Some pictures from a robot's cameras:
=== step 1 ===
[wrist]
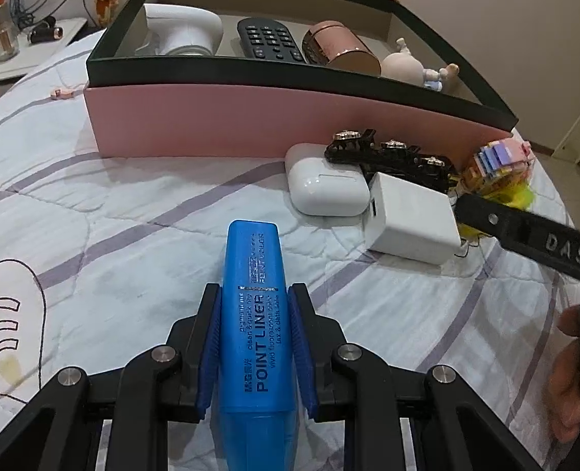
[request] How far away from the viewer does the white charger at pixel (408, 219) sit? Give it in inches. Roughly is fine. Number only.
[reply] 6
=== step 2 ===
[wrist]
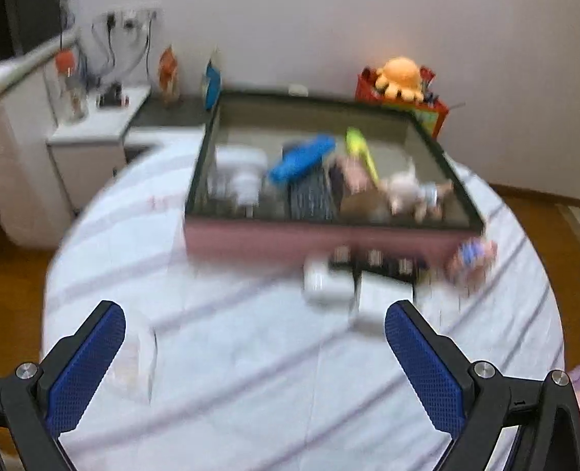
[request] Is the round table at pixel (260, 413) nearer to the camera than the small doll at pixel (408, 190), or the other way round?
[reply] round table
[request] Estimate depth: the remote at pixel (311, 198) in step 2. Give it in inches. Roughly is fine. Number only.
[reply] 12
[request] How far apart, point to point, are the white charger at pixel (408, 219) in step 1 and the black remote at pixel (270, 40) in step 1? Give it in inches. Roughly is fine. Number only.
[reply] 7
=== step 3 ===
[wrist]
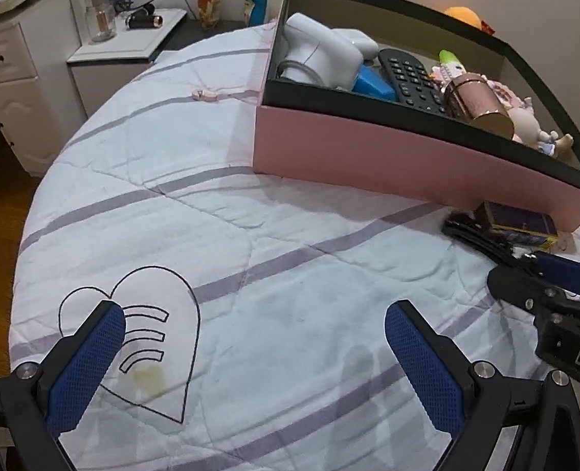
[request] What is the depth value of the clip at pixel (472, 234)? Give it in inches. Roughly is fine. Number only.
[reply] 7
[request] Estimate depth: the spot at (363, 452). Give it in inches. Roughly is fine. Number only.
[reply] 4
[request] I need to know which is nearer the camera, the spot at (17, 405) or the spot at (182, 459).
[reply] spot at (17, 405)
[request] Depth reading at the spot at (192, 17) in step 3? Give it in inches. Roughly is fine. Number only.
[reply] 36
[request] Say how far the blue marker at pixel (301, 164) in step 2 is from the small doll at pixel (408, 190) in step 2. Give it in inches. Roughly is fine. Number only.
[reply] 5
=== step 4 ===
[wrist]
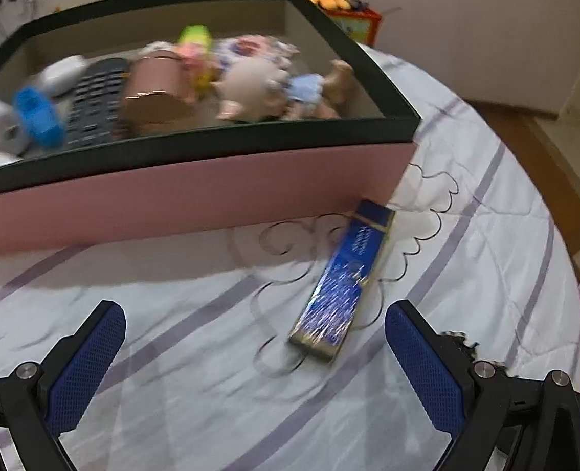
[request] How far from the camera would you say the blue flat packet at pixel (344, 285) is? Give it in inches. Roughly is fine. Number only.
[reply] 5
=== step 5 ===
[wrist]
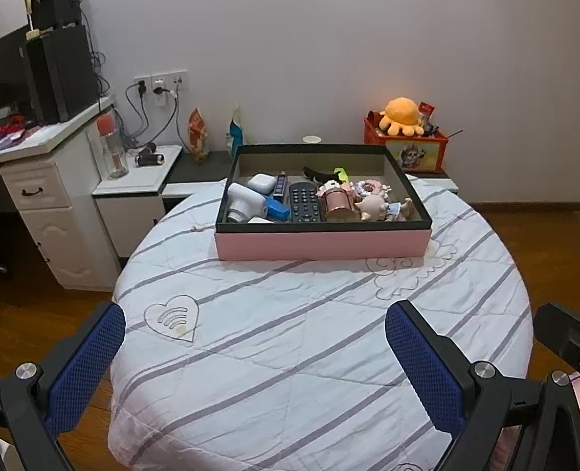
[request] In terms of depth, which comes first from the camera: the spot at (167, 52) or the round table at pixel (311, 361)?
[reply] round table at pixel (311, 361)
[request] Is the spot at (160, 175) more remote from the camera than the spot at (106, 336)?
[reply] yes
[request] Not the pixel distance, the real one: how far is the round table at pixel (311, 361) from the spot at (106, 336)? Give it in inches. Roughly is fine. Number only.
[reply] 10
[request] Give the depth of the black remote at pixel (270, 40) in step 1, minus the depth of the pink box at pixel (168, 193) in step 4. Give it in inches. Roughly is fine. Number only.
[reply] 4
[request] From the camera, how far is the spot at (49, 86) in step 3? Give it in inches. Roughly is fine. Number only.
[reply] 25
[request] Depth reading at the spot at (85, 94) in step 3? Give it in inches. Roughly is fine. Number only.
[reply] 32
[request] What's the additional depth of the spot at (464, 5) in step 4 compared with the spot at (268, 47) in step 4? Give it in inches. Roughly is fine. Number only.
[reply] 32
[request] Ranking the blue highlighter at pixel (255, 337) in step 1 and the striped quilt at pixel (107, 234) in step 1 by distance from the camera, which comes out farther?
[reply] striped quilt
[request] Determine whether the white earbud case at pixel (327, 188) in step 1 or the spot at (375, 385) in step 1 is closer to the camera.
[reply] spot at (375, 385) in step 1
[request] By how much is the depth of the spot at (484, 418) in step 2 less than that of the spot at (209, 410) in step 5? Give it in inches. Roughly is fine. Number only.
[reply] 8
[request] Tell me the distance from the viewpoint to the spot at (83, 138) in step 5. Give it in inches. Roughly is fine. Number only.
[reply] 38
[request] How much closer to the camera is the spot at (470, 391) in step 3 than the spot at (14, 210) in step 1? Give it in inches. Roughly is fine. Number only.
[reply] 2
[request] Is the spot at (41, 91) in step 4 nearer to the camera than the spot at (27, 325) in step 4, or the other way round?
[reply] spot at (27, 325) in step 4
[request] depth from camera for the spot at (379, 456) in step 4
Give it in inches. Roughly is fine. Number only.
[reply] 4
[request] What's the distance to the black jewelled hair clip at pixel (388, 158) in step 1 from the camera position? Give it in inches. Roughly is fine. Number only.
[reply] 6
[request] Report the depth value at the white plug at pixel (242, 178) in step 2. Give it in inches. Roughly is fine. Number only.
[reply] 11
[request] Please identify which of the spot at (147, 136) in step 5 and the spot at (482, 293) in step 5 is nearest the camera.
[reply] spot at (482, 293) in step 5
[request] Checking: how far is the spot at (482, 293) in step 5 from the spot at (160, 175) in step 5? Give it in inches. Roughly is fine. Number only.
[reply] 44
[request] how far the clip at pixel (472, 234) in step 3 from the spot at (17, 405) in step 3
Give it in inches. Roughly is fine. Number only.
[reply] 8
